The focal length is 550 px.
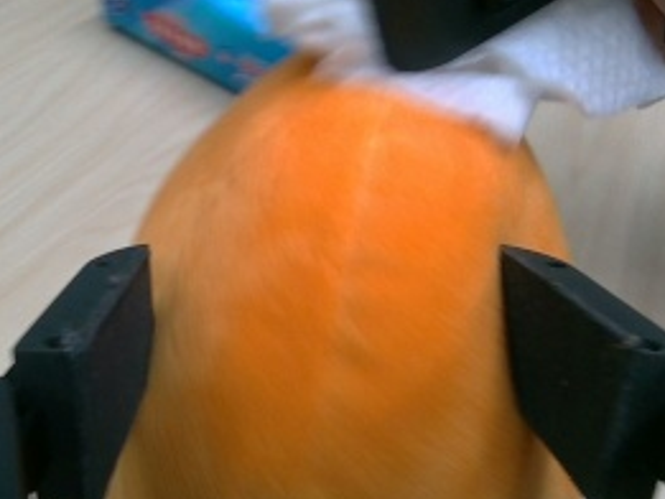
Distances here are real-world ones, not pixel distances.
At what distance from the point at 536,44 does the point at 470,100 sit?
0.02 metres

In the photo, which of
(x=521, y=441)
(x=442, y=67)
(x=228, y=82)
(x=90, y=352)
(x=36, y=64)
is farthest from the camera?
(x=36, y=64)

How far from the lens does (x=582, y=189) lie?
26.8 centimetres

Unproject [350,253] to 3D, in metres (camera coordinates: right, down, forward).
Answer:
(0.003, 0.001, 0.097)

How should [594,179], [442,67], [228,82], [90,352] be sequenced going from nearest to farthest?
1. [90,352]
2. [442,67]
3. [594,179]
4. [228,82]

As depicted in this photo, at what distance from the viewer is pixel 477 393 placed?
0.09m

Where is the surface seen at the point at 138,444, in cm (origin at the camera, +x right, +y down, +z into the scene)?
(-3.2, 3.2, 8.8)

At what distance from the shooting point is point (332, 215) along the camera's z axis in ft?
0.33

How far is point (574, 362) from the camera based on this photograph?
78 mm

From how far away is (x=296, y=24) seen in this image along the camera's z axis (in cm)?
10.5

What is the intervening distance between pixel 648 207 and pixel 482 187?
186mm

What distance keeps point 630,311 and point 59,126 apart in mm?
289

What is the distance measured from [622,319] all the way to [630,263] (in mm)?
183

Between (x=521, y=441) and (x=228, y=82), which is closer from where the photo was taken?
(x=521, y=441)

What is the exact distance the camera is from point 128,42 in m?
0.35

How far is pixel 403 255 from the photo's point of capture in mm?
99

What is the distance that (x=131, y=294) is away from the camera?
0.08 meters

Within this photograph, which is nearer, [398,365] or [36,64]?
[398,365]

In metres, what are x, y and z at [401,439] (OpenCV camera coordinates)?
(0.011, 0.031, 0.093)

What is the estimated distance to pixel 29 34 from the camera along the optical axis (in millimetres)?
356

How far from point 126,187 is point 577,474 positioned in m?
0.23

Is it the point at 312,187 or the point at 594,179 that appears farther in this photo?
the point at 594,179

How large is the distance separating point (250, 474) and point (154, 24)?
300 millimetres
